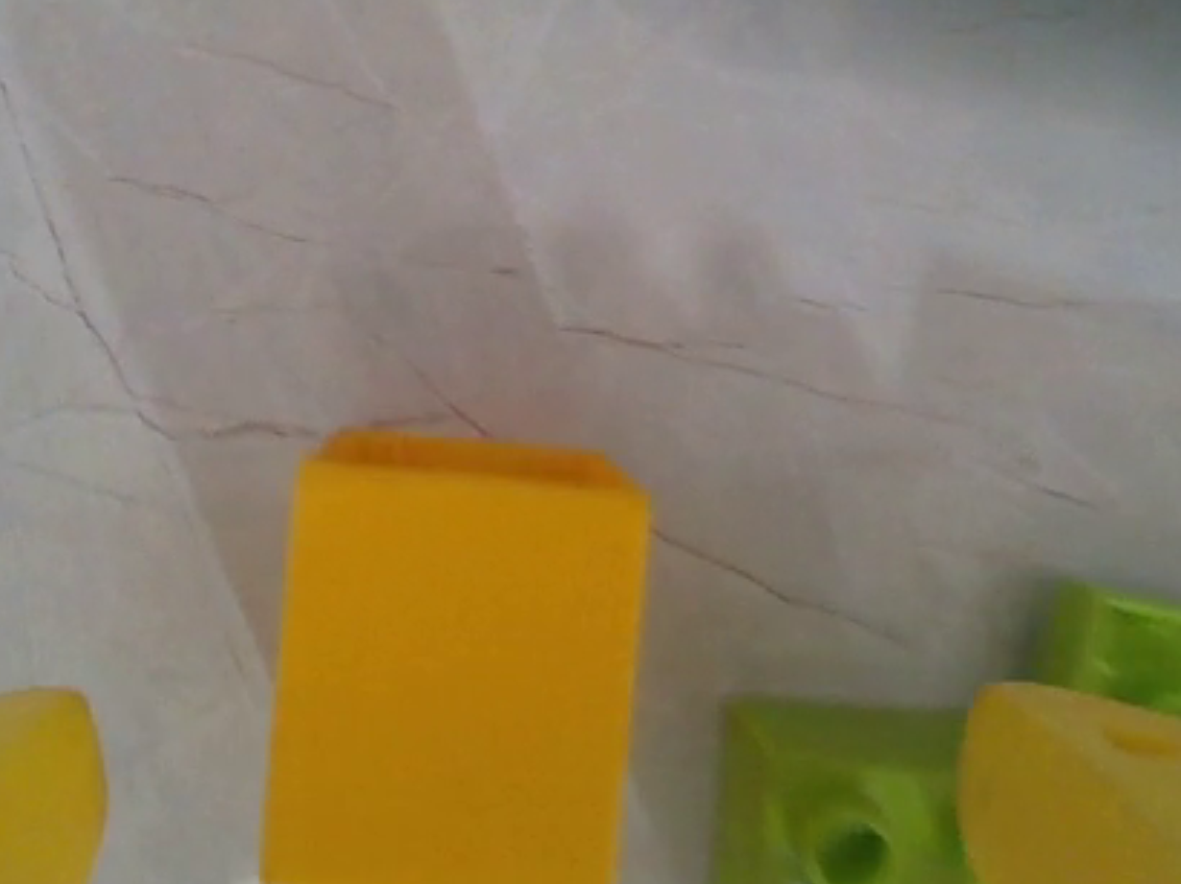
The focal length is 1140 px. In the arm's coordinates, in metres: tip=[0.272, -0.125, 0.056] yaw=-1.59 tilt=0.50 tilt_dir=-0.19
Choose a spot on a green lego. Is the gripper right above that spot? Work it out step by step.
Green lego: pixel (839, 879)
Going straight down, the gripper lands at: (523, 731)
Gap right in the image ≈ 0.033 m
Gap up in the image ≈ -0.020 m
Image right, in the arm's axes = (cos(yaw), sin(yaw)) = (cos(-1.59), sin(-1.59)) = (-0.019, -1.000)
Image up, in the arm's axes = (-sin(yaw), cos(yaw)) = (1.000, -0.019)
Move = gap right × image right + gap up × image up = 0.033 × (-0.019, -1.000) + (-0.020) × (1.000, -0.019) = (-0.021, -0.033) m
Target = tip + move = (0.272, -0.125) + (-0.021, -0.033) = (0.251, -0.158) m
Length of the move = √((-0.021)² + (-0.033)²) = 0.039 m
Lined up (within 0.02 m)? 0.039 ≥ 0.02, so no
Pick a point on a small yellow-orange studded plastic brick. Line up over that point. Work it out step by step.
Small yellow-orange studded plastic brick: pixel (462, 574)
Going straight down, the gripper lands at: (523, 731)
Gap right in the image ≈ -0.005 m
Gap up in the image ≈ 0.014 m
Image right, in the arm's axes = (cos(yaw), sin(yaw)) = (cos(-1.59), sin(-1.59)) = (-0.019, -1.000)
Image up, in the arm's axes = (-sin(yaw), cos(yaw)) = (1.000, -0.019)
Move = gap right × image right + gap up × image up = -0.005 × (-0.019, -1.000) + 0.014 × (1.000, -0.019) = (0.014, 0.005) m
Target = tip + move = (0.272, -0.125) + (0.014, 0.005) = (0.286, -0.120) m
Length of the move = √(0.014² + 0.005²) = 0.015 m
Lined up before the move (within 0.02 m)? 0.015 < 0.02, so yes
